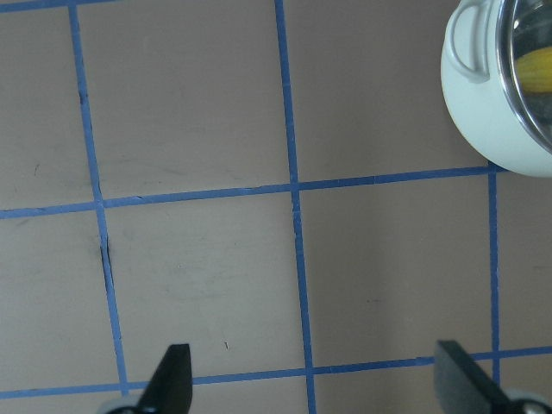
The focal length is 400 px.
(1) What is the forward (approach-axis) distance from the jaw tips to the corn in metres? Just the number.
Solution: 0.253
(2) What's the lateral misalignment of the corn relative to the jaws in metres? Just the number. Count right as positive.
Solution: +0.241
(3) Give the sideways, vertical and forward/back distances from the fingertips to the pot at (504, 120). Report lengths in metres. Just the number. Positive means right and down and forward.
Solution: [+0.194, -0.116, +0.215]
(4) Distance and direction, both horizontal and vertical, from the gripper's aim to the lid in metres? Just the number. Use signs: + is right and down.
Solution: [+0.251, -0.225]
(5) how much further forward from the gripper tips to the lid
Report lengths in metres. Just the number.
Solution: 0.289
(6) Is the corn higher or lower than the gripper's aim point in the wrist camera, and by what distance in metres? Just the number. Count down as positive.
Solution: -0.173
